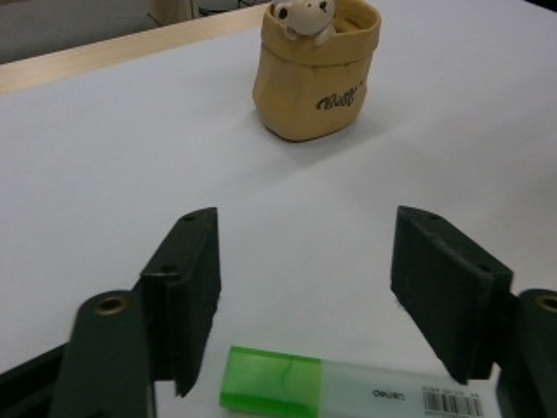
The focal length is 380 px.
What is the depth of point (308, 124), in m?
0.263
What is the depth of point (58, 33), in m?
1.854
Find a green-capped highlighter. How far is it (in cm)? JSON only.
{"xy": [277, 385], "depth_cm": 15.2}
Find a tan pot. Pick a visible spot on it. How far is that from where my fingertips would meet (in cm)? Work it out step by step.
Where the fingertips would meet: pixel (308, 234), depth ≈ 11.4 cm
Tan pot: pixel (310, 77), depth ≈ 24.0 cm
Forward = object depth - fingertip depth = 24.0 - 11.4 = 12.6 cm
Right of the fingertips ≈ 1.2 cm
Down from the fingertips ≈ -9.1 cm
Total distance = sqrt(forward^2 + right^2 + down^2) = sqrt(12.6^2 + 1.2^2 + (-9.1)^2) = 15.6 cm
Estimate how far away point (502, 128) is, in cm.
30.2
